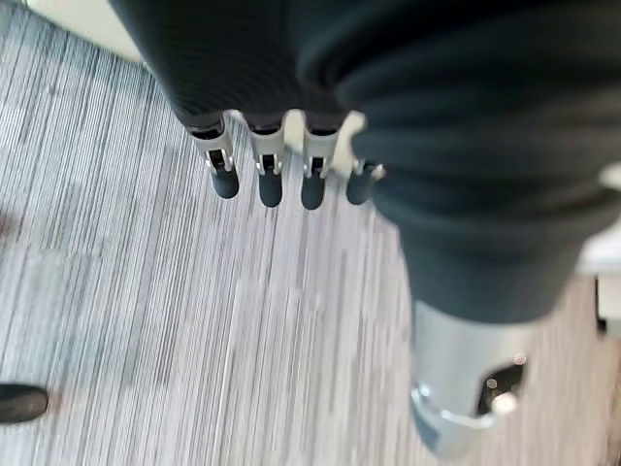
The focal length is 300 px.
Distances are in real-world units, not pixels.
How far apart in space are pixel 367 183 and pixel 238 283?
643 millimetres

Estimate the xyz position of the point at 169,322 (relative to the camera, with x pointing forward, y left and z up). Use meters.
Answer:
(0.632, 0.303, -0.147)

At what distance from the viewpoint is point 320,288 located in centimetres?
92.4

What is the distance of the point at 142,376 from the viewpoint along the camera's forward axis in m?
0.597

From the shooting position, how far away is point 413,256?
0.063 m

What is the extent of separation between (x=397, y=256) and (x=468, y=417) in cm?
119.8

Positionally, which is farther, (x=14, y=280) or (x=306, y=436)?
(x=306, y=436)

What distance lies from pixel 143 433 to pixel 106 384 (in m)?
0.127

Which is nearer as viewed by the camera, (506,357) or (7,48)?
(506,357)

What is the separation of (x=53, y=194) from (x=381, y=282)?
965mm

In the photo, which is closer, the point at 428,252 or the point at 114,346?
the point at 428,252

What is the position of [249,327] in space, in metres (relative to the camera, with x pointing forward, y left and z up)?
(0.756, 0.163, -0.189)

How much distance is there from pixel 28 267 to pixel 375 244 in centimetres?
93.1

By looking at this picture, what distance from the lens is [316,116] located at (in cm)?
9.6

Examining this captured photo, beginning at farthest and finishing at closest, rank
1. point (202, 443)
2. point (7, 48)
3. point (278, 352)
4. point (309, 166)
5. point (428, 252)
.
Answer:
point (278, 352) → point (202, 443) → point (7, 48) → point (309, 166) → point (428, 252)

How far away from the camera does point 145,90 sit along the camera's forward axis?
0.603m

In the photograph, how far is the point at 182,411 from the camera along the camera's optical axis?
0.648 meters

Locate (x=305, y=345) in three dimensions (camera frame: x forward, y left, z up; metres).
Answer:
(0.882, 0.030, -0.271)

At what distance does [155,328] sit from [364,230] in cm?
71.6

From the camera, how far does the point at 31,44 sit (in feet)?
1.597

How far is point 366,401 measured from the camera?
1.076 metres

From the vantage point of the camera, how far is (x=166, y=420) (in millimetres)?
627

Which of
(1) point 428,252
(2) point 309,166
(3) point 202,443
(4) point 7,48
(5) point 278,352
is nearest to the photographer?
(1) point 428,252
